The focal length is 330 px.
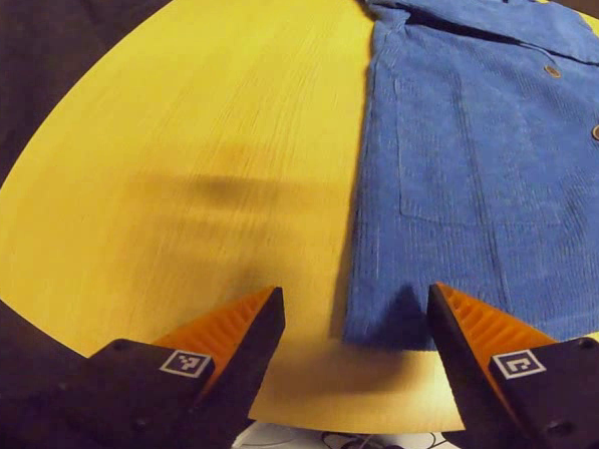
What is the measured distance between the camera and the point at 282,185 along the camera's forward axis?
21.0 cm

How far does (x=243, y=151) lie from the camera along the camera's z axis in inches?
8.92

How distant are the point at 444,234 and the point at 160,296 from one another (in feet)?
0.590

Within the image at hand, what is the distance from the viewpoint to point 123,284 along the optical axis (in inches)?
7.52

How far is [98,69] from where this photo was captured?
1.023 ft

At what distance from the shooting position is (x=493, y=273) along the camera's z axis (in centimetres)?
16.0

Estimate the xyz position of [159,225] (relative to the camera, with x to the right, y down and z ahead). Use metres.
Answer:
(-0.097, 0.003, 0.207)

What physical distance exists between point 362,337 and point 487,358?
8.2 centimetres

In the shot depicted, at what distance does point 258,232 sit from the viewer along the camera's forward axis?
0.197 m

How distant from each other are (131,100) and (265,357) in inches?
11.45

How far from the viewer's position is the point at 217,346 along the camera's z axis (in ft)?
0.333

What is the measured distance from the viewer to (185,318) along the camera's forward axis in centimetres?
17.8

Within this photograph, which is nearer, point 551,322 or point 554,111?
point 551,322

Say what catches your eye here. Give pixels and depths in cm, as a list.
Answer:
- yellow wooden table (194, 143): 23.6 cm
- blue corduroy shirt (505, 153): 19.6 cm

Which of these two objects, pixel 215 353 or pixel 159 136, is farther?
pixel 159 136

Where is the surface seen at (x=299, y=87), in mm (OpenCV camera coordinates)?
(-3, -132, 252)

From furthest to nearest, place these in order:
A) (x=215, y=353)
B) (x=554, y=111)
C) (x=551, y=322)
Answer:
(x=554, y=111) > (x=551, y=322) > (x=215, y=353)

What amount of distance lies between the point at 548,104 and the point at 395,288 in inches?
9.53
